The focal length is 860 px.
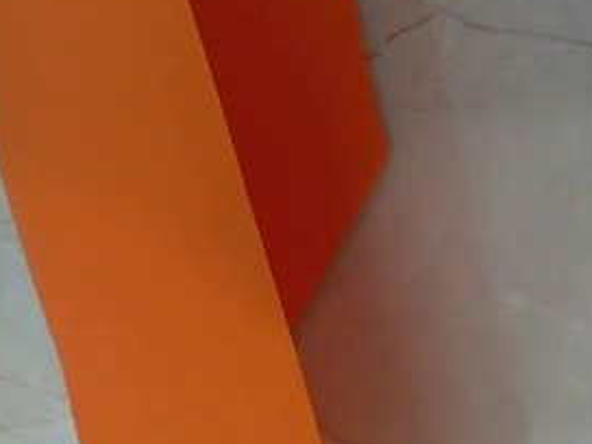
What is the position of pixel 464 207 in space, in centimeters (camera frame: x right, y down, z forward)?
(2.9, -0.2, 14.7)

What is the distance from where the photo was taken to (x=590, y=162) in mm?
135

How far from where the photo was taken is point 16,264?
209 millimetres

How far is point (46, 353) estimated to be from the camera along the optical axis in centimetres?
21.0

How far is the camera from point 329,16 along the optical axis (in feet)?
0.478

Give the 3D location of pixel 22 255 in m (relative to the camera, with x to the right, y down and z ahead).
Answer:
(-0.066, 0.008, 0.207)

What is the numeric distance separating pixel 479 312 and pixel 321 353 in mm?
34

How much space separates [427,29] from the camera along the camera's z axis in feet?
0.476

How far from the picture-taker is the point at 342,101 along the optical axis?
0.147 meters

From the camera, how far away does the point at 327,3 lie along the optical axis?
146 millimetres

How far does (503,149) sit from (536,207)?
0.036 feet

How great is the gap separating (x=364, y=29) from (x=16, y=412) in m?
0.138

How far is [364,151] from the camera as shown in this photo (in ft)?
0.491

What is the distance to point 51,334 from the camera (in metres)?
0.207

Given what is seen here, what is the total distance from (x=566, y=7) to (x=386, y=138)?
36 mm

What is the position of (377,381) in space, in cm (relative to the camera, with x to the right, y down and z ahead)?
(1.6, 3.1, 16.2)

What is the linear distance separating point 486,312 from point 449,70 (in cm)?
4.1
